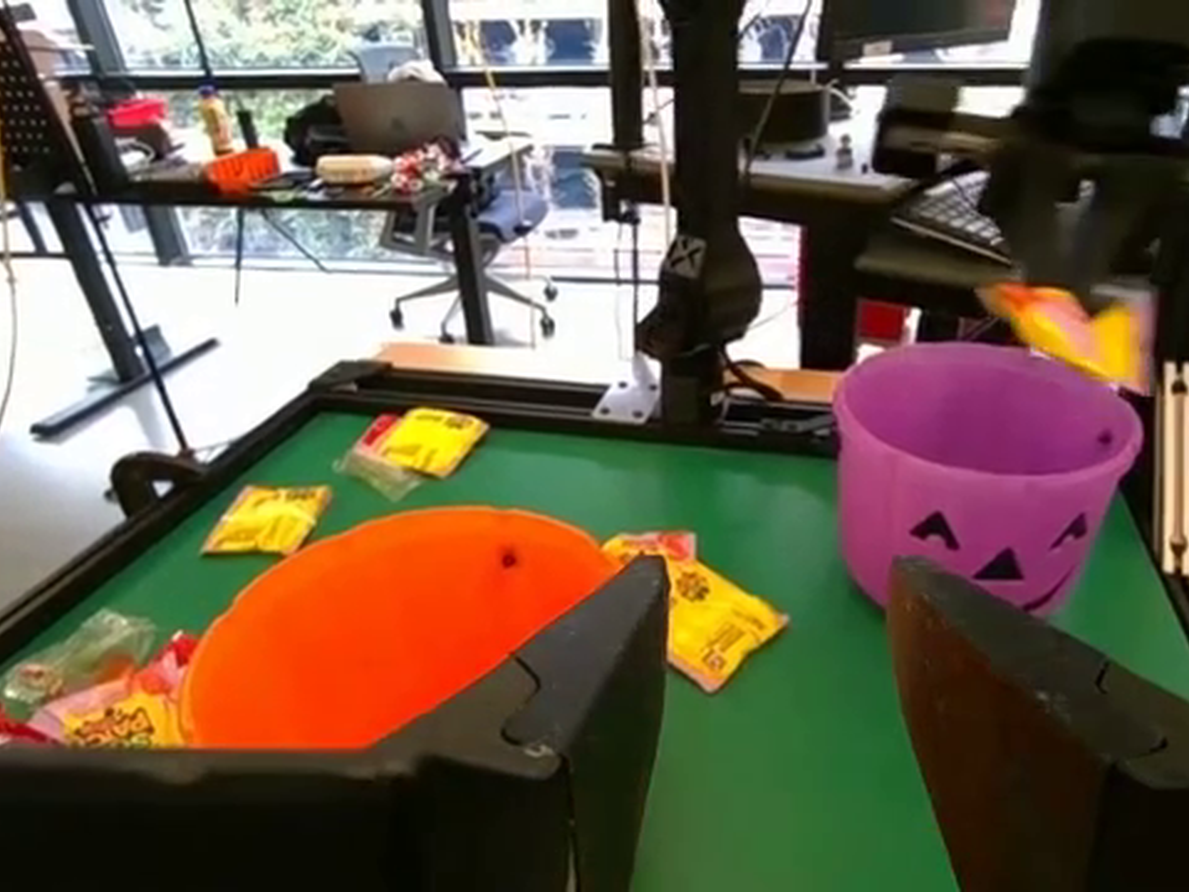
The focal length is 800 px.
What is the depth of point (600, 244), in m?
3.460
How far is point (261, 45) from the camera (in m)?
3.194
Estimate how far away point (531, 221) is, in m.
2.698
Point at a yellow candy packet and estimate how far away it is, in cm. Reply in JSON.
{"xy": [727, 620], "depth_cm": 50.2}
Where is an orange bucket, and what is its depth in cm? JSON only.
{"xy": [390, 615], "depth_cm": 39.1}
